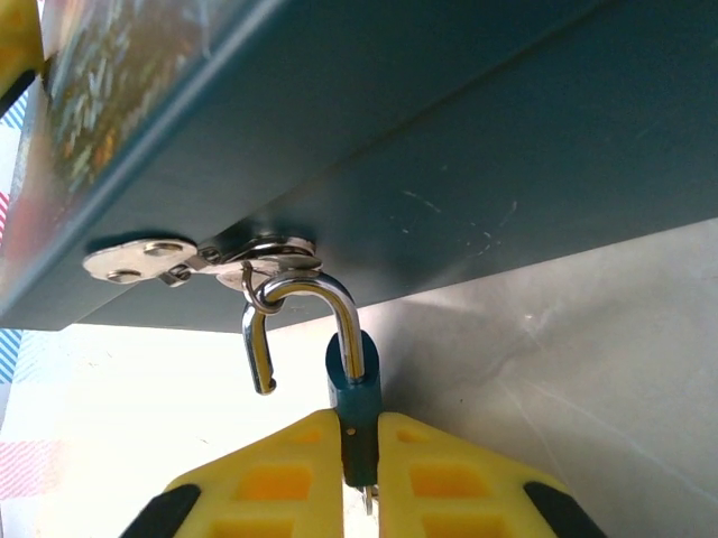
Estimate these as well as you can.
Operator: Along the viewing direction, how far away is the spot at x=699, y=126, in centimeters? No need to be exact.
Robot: 5 centimeters
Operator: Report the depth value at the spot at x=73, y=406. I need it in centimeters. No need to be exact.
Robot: 33 centimeters
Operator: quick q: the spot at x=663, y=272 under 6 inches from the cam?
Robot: yes
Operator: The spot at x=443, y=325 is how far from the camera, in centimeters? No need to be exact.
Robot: 10 centimeters
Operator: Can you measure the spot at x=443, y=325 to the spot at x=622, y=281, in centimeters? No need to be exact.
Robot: 4 centimeters
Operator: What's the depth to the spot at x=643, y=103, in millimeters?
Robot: 46 millimeters
